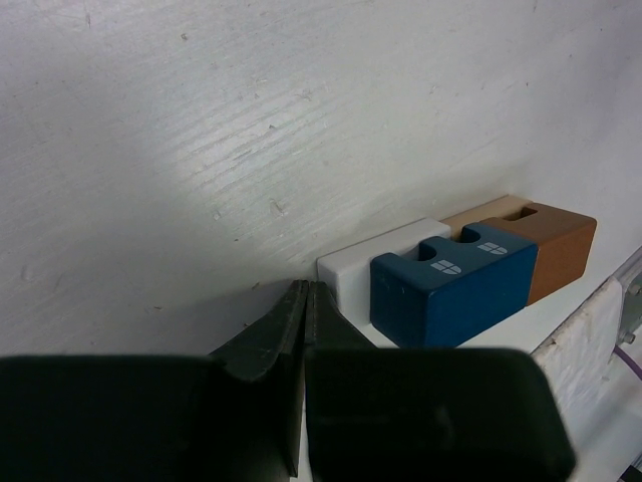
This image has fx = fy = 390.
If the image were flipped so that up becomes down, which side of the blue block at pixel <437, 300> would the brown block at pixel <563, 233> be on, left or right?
Right
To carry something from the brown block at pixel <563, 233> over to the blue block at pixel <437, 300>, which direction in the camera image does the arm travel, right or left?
Left
